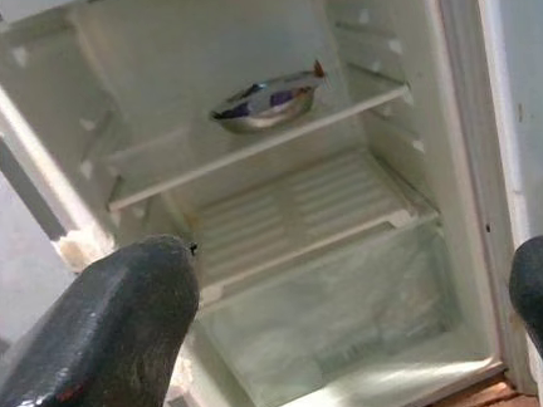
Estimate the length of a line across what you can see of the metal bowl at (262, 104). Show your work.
Physical size ≈ 13.8 cm
Edges: (219, 122), (324, 80)
Size in the image = sqrt((324 - 219)^2 + (122 - 80)^2) = 113 px
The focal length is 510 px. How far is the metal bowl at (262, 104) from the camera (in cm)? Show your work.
Depth = focal length * physical size / size in the image = 510 * 13.8 / 113 = 62.3 cm
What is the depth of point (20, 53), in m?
0.507
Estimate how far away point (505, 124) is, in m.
0.399
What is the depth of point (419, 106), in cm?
59.9
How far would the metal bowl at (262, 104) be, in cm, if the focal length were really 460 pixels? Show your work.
Depth = focal length * physical size / size in the image = 460 * 13.8 / 113 = 56.2 cm
